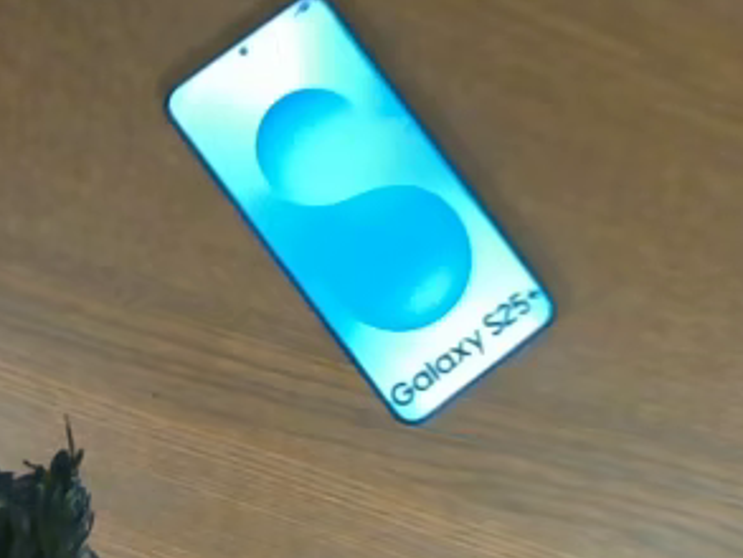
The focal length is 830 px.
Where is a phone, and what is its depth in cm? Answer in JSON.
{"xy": [379, 232], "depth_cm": 31.6}
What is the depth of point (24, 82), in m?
0.316
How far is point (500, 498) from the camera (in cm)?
32.3
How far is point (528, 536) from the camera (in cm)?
32.3
